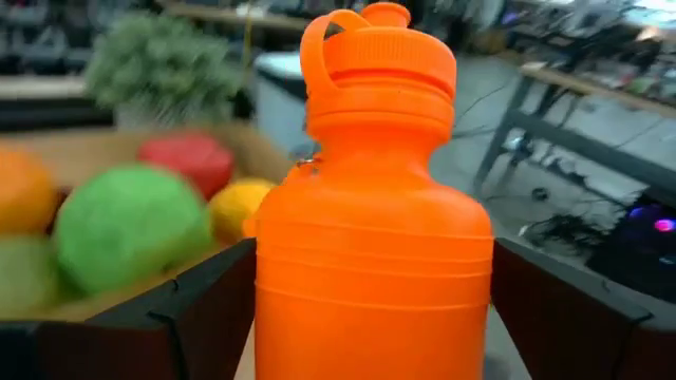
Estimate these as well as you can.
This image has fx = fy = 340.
Question: How far does the spot at pixel column 38, row 156 sit from the spot at pixel column 183, row 306? (Unit: inches)
Answer: 11.8

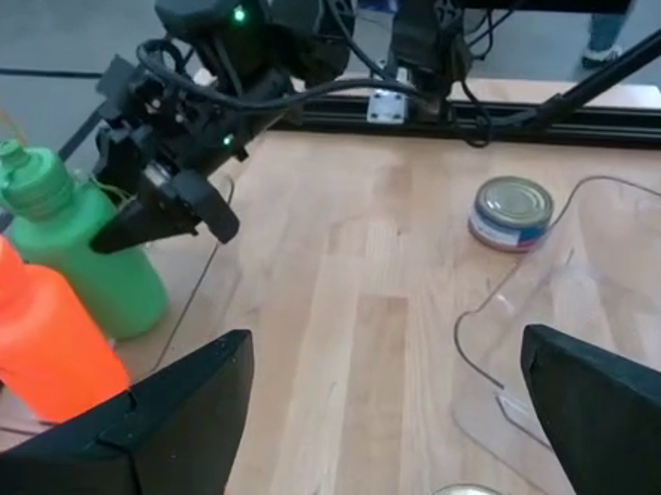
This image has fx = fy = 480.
Question: How far does the spot at pixel column 497, row 470 sit from the spot at pixel column 485, row 185? (Unit: inches)
Answer: 11.5

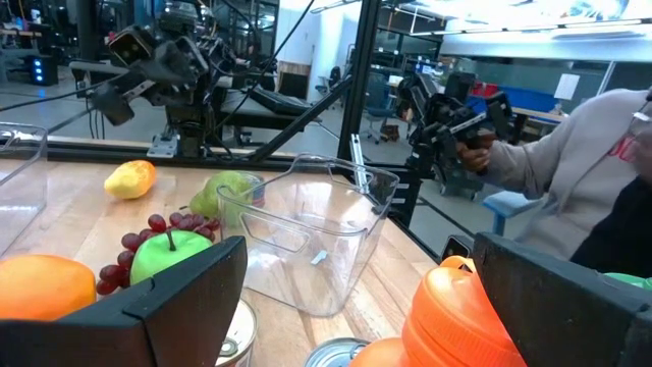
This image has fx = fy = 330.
Question: How far does the spot at pixel column 436, row 22 sit from the spot at pixel column 364, row 57? (Unit: inches)
Answer: 188.4

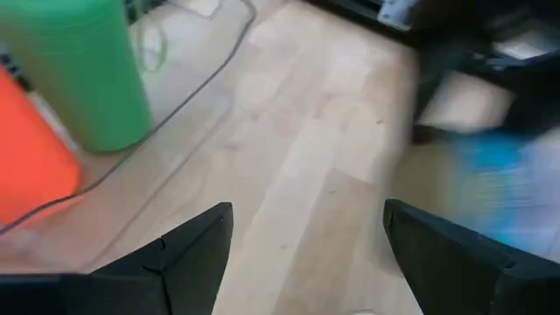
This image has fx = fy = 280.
Question: How far does the spot at pixel column 172, row 186 sit from the spot at pixel column 515, row 254? (Unit: inches)
Answer: 9.5

